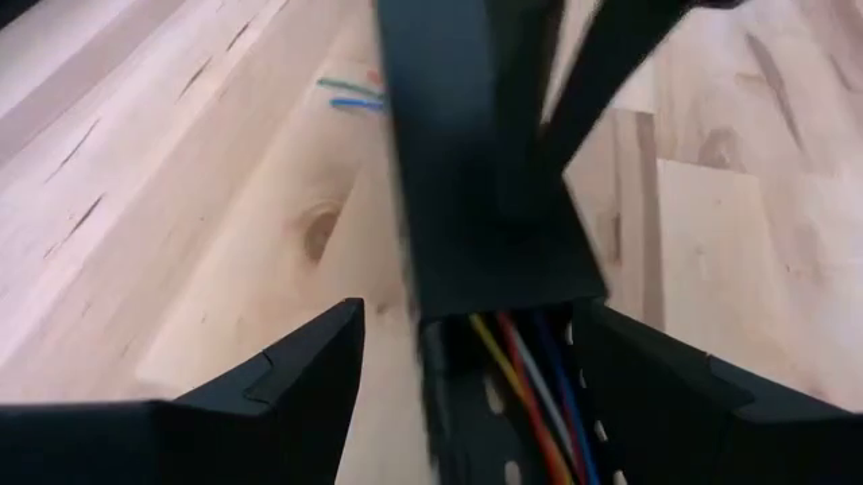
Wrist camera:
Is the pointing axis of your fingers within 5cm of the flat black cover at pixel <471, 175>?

yes

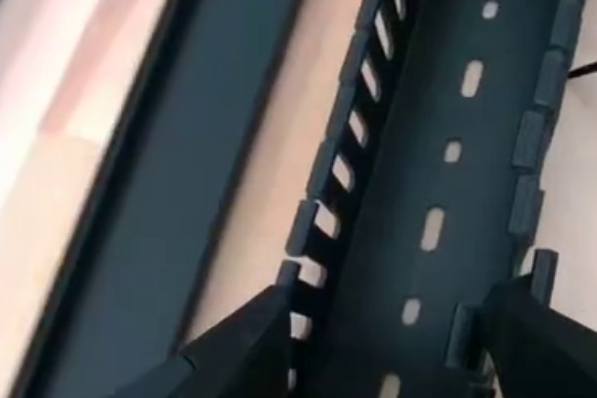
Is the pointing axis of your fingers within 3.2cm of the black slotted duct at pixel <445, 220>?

yes

